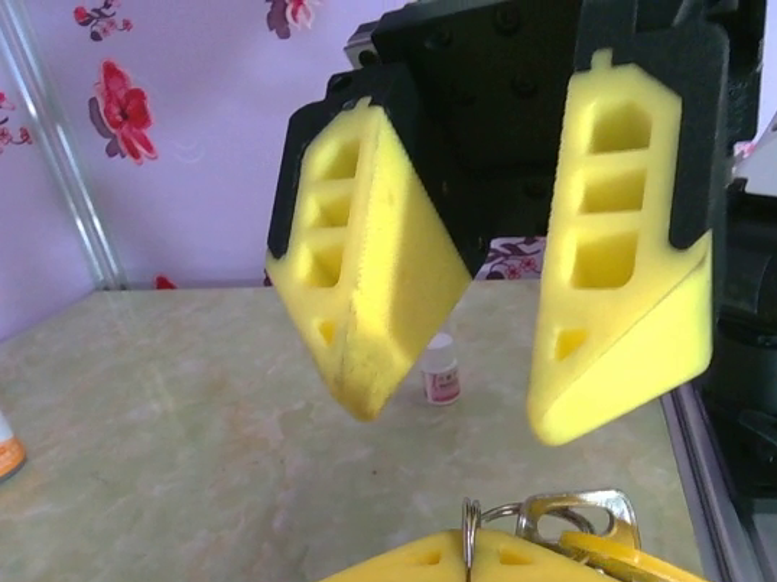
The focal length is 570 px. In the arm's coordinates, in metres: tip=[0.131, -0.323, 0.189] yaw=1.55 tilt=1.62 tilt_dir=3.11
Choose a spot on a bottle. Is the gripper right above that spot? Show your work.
Bottle: at (438, 361)
Spot straight below the gripper: below the image
Gap right in the image ~ -0.040 m
Gap up in the image ~ 0.316 m
Image right, in the arm's axes = (cos(yaw), sin(yaw)) = (cos(1.55), sin(1.55)) = (0.021, 1.000)
Image up, in the arm's axes = (-sin(yaw), cos(yaw)) = (-1.000, 0.021)
Move = gap right * image right + gap up * image up = -0.040 * (0.021, 1.000) + 0.316 * (-1.000, 0.021) = (-0.317, -0.033) m
Goal = tip + move = (0.131, -0.323) + (-0.317, -0.033) = (-0.186, -0.356) m
Length of the move = sqrt((-0.317)**2 + (-0.033)**2) = 0.319 m
Lined up (within 0.02 m)? 0.319 >= 0.02, so no
